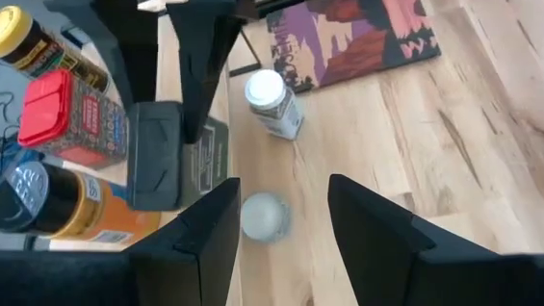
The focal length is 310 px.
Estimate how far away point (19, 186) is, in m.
0.19
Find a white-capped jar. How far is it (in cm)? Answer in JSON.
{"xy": [272, 104], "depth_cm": 33.3}
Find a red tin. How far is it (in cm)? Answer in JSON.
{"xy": [70, 118], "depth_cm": 25.3}
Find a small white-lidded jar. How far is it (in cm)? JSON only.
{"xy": [265, 218], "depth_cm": 36.2}
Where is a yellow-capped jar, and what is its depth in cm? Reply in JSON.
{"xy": [17, 40], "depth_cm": 26.9}
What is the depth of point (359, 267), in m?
0.08
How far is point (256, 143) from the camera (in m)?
0.44
